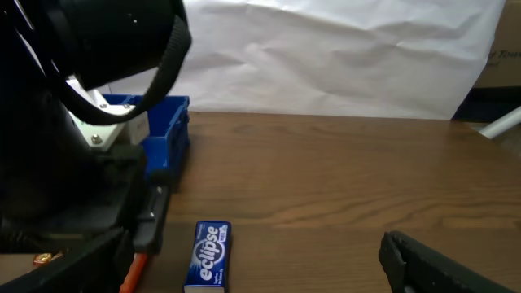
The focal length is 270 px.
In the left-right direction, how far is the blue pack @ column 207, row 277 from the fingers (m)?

0.048 m left

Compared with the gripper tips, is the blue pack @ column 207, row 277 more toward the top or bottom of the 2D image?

bottom

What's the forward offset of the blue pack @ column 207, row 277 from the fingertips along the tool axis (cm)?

~8.0 cm

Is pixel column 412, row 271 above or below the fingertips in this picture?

below

